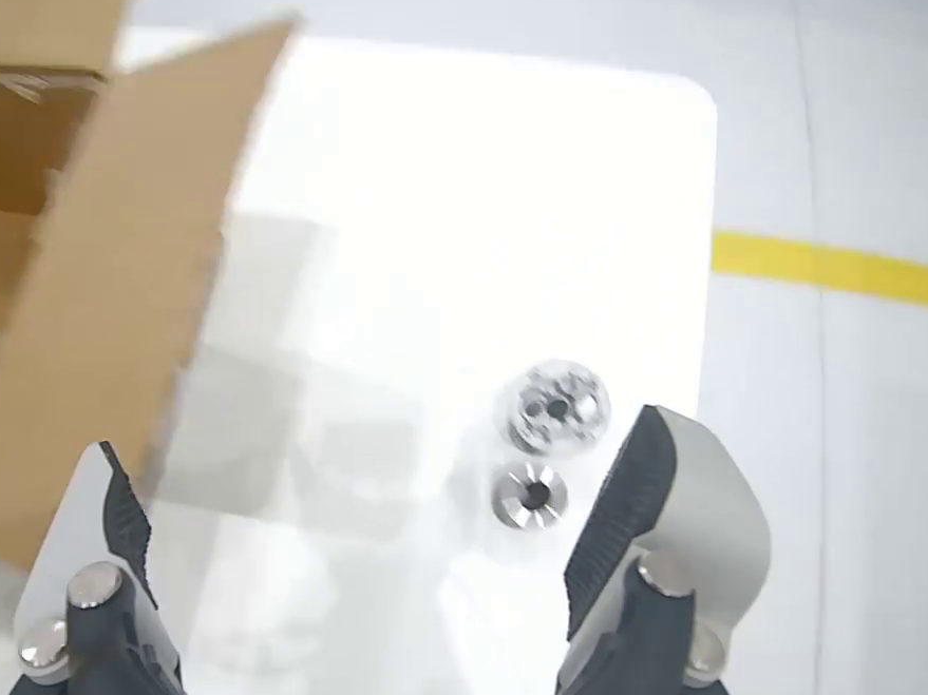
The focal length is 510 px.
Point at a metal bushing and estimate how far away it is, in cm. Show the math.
Location: (526, 494)
Opposite edges: (492, 495), (567, 495)
Apparent span = 567 − 492 = 75 px
Physical span ≈ 5.0 cm
Distance = focal length × physical span ÷ apparent span = 510 × 5.0 ÷ 75 = 34.0 cm
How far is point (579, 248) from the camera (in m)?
0.382
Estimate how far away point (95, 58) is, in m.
0.250
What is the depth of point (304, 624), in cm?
33.1
